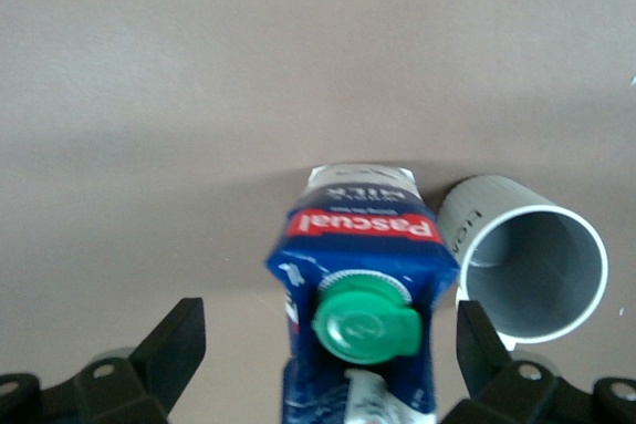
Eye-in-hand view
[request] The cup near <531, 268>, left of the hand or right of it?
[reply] right
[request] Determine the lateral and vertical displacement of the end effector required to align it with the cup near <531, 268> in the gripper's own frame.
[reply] 134 mm right, then 25 mm down
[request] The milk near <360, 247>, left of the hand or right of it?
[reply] right
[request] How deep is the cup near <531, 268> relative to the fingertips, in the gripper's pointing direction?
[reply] 138 mm
